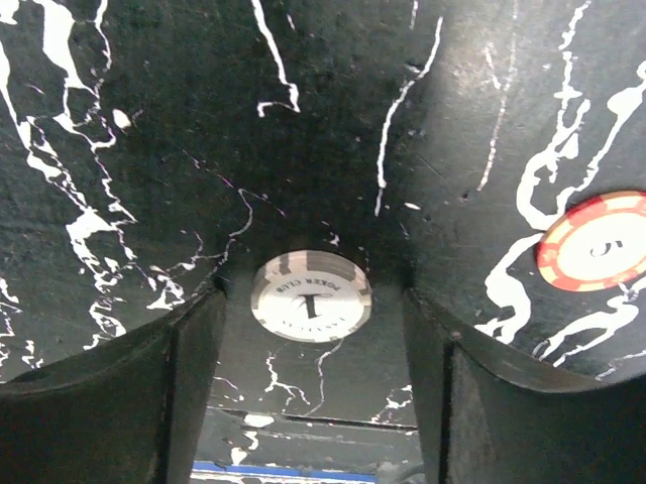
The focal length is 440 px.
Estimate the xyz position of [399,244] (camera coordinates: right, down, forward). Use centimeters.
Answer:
(2.4, 0.1, 13.6)

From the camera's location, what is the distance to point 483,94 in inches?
4.07

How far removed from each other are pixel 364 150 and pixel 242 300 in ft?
0.236

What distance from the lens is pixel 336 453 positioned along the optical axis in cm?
24.6

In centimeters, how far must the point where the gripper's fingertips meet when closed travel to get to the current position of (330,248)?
2.2

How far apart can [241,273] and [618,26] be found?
0.392ft

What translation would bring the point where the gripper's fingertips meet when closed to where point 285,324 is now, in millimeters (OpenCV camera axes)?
(-9, 10, 5)

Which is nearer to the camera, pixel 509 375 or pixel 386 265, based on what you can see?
pixel 509 375

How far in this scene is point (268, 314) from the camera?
0.151m

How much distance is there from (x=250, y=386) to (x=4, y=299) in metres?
0.099

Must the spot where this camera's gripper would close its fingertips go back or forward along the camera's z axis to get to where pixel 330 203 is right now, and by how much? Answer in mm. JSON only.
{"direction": "back", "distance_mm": 24}

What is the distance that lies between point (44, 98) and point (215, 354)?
3.35 inches

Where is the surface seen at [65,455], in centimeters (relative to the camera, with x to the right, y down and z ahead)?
(-3.7, 3.1, 6.3)

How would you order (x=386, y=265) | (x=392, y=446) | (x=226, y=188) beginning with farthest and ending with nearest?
(x=392, y=446) > (x=386, y=265) > (x=226, y=188)

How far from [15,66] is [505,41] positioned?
10.9 cm

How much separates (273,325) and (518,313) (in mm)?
90

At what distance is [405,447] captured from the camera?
0.240 meters

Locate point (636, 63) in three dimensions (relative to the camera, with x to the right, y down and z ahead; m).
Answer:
(0.072, -0.041, 0.098)

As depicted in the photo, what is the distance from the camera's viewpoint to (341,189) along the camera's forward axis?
0.400ft

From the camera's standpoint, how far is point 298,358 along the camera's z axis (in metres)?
0.179

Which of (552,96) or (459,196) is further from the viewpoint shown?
(459,196)

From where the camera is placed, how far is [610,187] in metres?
0.121

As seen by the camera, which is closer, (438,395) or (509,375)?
(509,375)

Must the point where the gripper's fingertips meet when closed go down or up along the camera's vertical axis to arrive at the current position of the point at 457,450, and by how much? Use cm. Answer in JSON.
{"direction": "down", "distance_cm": 2.1}

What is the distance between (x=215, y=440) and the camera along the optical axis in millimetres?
236

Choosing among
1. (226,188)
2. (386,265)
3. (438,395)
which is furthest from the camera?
(386,265)

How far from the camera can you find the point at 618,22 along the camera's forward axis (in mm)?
92
